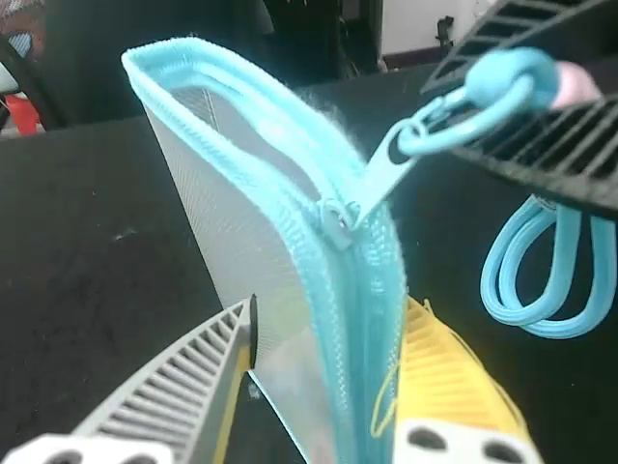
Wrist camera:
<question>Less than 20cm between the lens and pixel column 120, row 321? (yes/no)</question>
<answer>no</answer>
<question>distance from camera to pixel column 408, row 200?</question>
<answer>About 39.5cm from the camera.</answer>
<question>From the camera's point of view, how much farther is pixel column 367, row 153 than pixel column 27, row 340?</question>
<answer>Close to 9.4cm.</answer>
